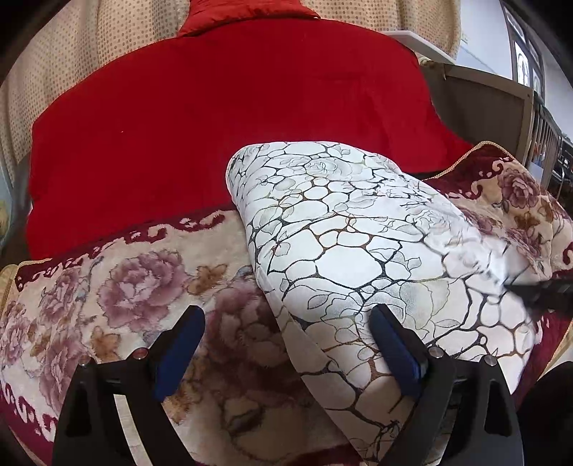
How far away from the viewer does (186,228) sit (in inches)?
12.37

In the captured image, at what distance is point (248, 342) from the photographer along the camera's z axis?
6.79 inches

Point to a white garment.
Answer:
(358, 251)

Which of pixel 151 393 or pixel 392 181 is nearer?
pixel 151 393

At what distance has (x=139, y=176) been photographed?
36.3cm

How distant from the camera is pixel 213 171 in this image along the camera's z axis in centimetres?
38.8

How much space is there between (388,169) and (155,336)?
1.011 ft

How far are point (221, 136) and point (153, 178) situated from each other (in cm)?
16.2

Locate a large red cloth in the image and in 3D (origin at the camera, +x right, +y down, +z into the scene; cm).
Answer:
[221, 122], at (-13.0, -25.3, 38.5)

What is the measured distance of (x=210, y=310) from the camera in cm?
20.2

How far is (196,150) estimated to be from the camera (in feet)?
1.249

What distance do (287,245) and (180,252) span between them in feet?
0.613

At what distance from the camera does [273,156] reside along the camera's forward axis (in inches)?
9.12

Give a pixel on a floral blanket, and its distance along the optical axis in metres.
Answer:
(118,286), 0.223 metres

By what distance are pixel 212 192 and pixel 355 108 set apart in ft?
1.197

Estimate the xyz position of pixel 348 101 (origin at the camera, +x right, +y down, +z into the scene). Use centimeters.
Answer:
(14.3, -32.8, 40.7)

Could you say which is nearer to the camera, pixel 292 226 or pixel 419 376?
pixel 419 376

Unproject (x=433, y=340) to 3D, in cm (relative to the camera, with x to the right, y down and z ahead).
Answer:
(8.3, 5.3, 9.4)

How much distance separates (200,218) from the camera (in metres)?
0.329

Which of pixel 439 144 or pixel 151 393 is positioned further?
pixel 439 144
